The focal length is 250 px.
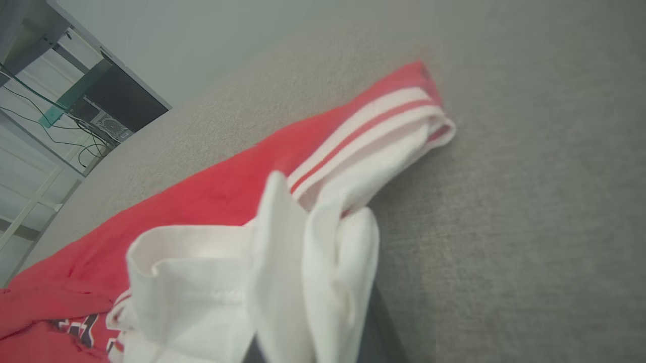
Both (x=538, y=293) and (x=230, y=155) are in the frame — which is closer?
(x=538, y=293)

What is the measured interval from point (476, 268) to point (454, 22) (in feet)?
0.44

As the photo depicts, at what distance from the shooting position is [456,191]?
0.09 m

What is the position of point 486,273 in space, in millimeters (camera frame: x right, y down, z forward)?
(47, 26, 70)

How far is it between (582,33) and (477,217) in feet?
0.29

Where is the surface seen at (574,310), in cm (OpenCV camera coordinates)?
(6.1, 3.2, 5.8)

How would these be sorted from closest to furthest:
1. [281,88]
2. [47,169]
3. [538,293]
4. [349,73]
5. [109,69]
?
1. [538,293]
2. [349,73]
3. [281,88]
4. [109,69]
5. [47,169]

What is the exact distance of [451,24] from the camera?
0.14 metres

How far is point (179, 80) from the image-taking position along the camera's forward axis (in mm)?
680

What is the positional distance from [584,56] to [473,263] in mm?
89

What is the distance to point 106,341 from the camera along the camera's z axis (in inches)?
5.12

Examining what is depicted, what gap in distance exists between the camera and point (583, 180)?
0.07 m

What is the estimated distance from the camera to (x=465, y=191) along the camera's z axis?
0.274 feet

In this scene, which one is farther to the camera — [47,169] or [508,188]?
[47,169]

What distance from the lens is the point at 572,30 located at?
0.10 meters

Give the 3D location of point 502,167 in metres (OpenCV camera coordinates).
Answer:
(0.060, -0.004, 0.082)

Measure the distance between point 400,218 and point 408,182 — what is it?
1.4 cm

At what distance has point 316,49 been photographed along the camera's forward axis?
0.698 feet

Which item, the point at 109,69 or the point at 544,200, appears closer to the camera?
the point at 544,200

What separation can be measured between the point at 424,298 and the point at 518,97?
0.266 ft

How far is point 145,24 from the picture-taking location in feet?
1.84

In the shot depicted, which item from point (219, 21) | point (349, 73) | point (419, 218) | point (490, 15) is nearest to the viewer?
point (419, 218)

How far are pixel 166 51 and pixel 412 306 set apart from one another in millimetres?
771
